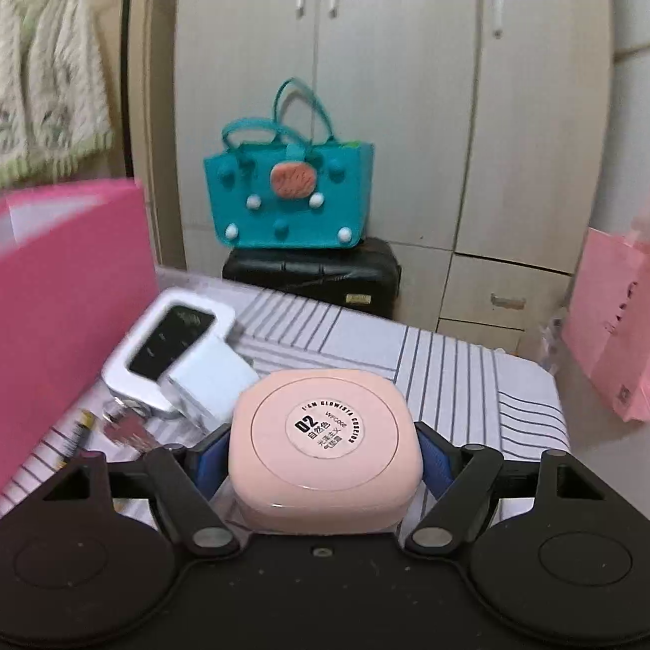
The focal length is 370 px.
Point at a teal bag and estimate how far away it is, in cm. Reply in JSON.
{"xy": [283, 192], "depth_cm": 63.2}
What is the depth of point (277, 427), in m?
0.12
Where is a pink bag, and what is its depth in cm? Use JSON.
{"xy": [41, 278], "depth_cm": 15.7}
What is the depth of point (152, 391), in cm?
19.2
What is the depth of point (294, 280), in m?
0.71
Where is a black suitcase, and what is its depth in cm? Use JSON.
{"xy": [361, 278], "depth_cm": 69.4}
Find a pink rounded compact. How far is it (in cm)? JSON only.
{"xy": [325, 452], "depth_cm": 11.1}
